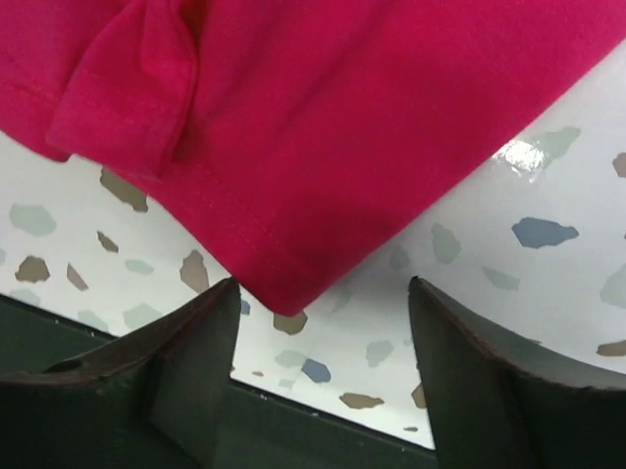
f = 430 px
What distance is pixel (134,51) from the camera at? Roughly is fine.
Looks like 0.11 m.

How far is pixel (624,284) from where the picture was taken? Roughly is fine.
Roughly 0.14 m from the viewpoint.

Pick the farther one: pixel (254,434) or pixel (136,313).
Pixel (254,434) is further away.

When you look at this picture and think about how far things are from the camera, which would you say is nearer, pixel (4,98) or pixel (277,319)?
That would be pixel (4,98).

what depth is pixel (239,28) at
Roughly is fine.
About 0.11 m from the camera.

